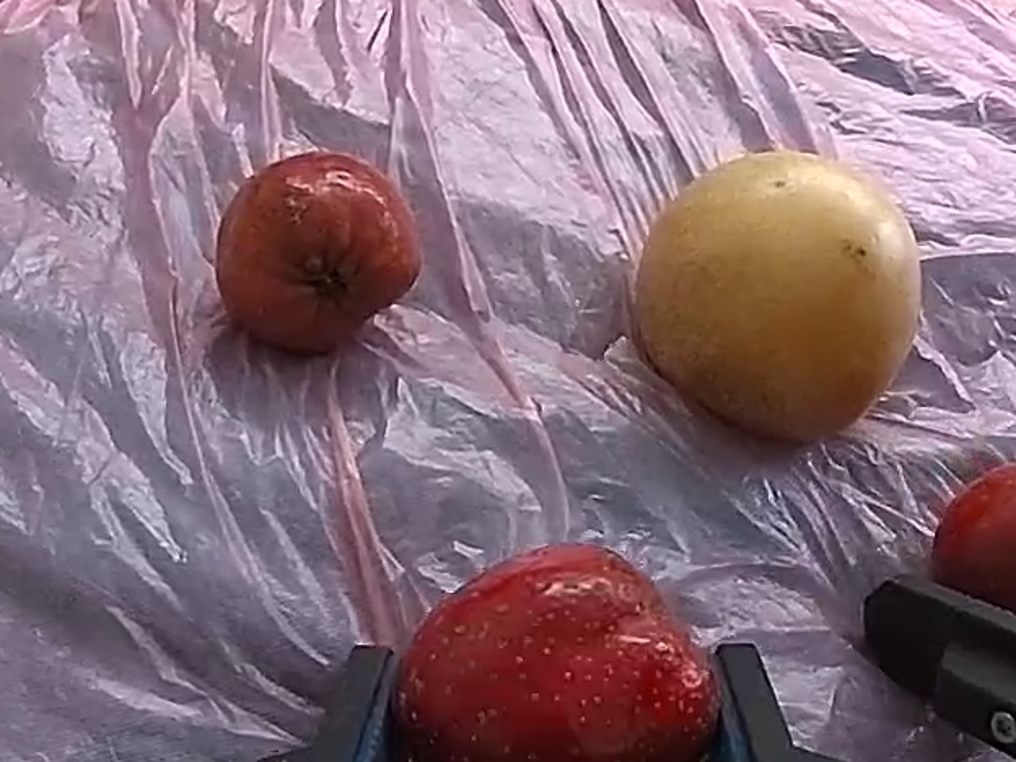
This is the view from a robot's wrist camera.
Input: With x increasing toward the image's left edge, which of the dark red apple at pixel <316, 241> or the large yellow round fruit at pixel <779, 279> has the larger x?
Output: the dark red apple
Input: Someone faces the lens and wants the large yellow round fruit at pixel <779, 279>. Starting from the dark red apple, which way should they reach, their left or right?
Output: left
